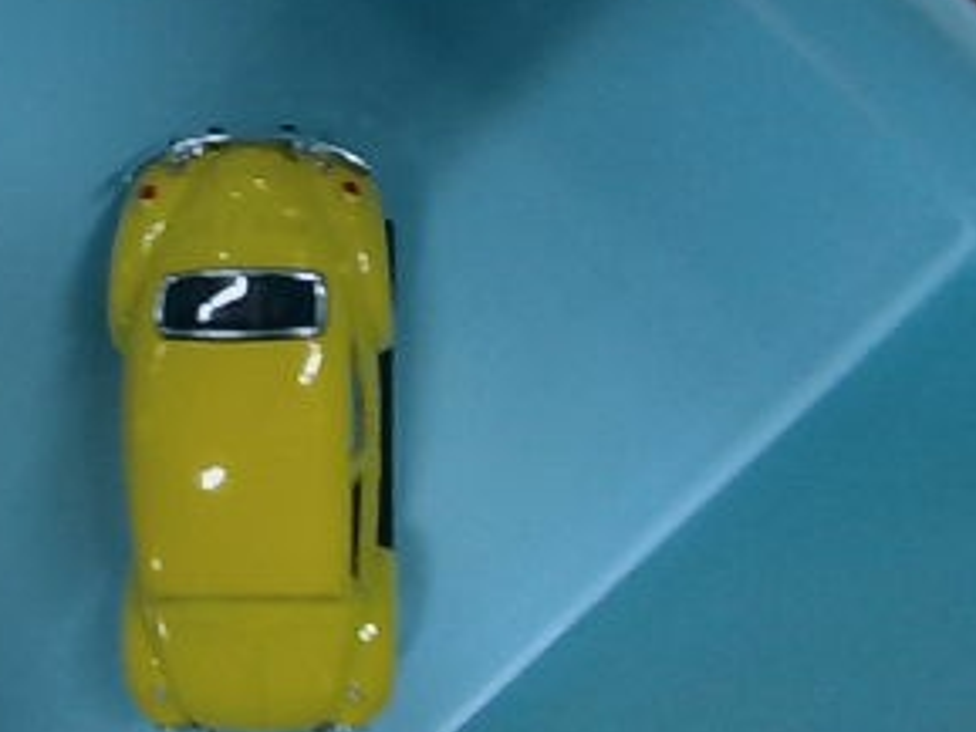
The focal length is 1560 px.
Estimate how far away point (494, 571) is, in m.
0.278
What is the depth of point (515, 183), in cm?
26.3
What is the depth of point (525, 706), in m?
0.273
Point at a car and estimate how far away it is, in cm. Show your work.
Position in the image: (254, 244)
Edge pixels: (124, 434), (391, 432)
Size in the image = √((391 - 124)² + (434 - 432)²) = 267 px
Physical size ≈ 4.3 cm
Distance = focal length × physical size / size in the image = 1560 × 4.3 / 267 = 25.1 cm
